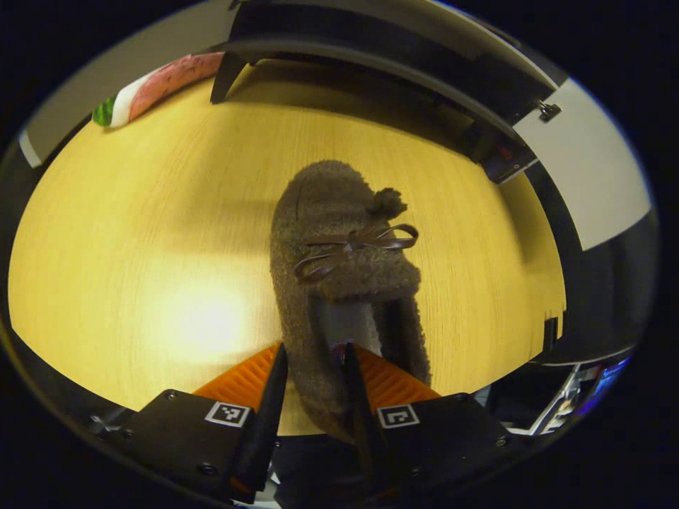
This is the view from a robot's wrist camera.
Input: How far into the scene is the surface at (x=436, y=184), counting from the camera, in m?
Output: Approximately 0.301 m.
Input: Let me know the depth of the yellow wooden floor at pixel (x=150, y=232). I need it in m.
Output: Close to 0.165 m.
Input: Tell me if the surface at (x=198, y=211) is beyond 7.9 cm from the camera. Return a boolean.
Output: true
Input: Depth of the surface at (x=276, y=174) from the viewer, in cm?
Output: Maybe 22.8 cm.
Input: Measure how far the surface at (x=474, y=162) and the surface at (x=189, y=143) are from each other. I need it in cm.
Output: My estimate is 51.8 cm.
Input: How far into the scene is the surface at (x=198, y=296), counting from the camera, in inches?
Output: Somewhere near 6.4 in.
